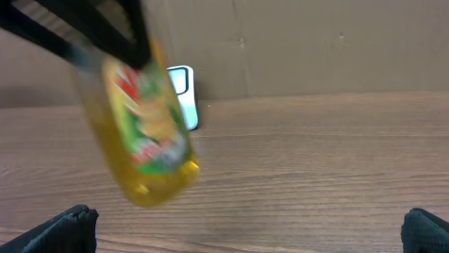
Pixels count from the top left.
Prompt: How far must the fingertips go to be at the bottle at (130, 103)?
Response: That's about 12.4 cm.

